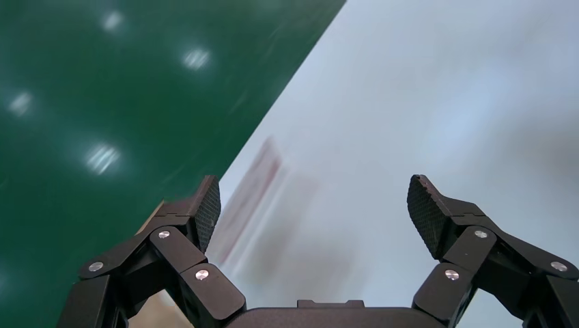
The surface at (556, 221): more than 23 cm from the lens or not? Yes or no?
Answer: yes
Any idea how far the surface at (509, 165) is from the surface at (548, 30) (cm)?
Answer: That's roughly 27.1 cm.
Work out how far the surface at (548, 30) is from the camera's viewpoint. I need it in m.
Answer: 0.502 m.
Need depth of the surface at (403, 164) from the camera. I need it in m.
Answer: Depth: 0.445 m.
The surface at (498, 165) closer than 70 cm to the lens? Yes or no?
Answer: yes
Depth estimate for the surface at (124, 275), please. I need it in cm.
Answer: Approximately 9.4 cm.
